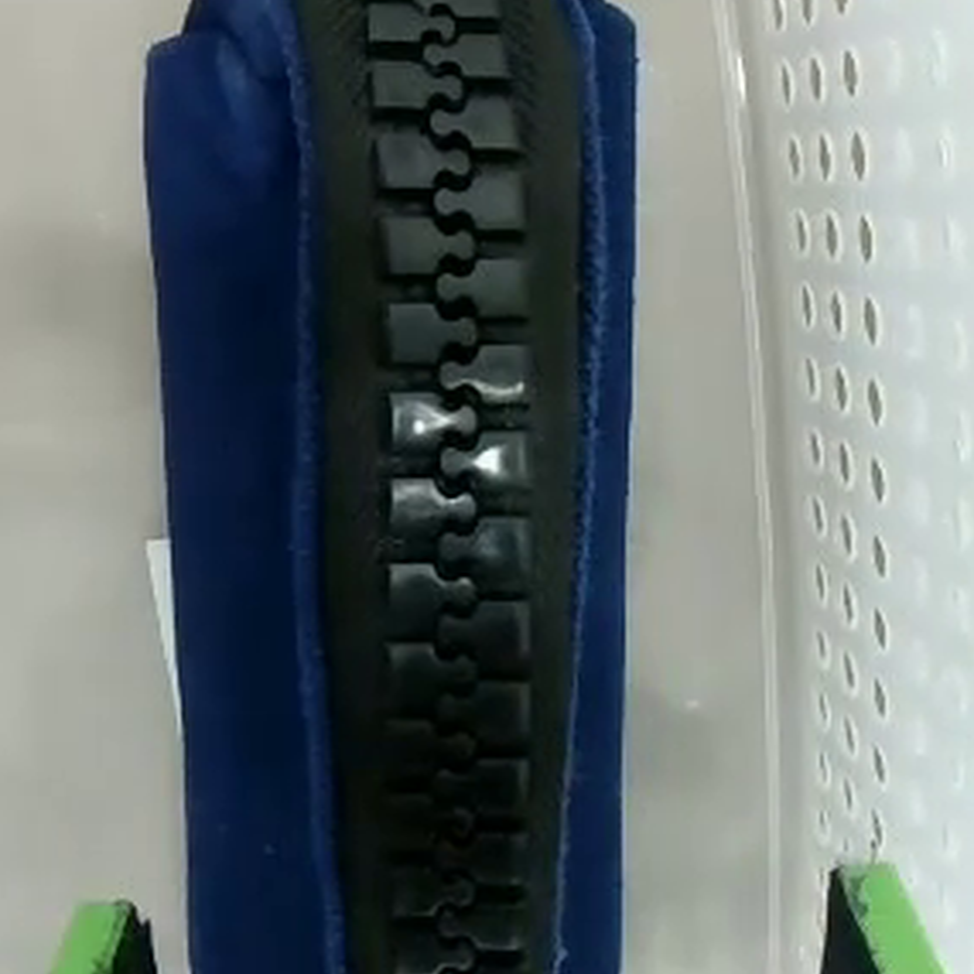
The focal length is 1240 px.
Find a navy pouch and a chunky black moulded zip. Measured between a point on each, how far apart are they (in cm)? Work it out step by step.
Navy pouch: pixel (394, 87), depth ~ 11.3 cm
Chunky black moulded zip: pixel (432, 25), depth ~ 11.4 cm
Difference across the image ~ 0.8 cm
Depth difference = 11.4 - 11.3 = 0.1 cm
Distance = sqrt(difference across the image**2 + depth difference**2) = sqrt(0.8**2 + 0.1**2) = 0.8 cm
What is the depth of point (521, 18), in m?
0.115
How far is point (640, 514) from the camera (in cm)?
21.5
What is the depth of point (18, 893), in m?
0.229
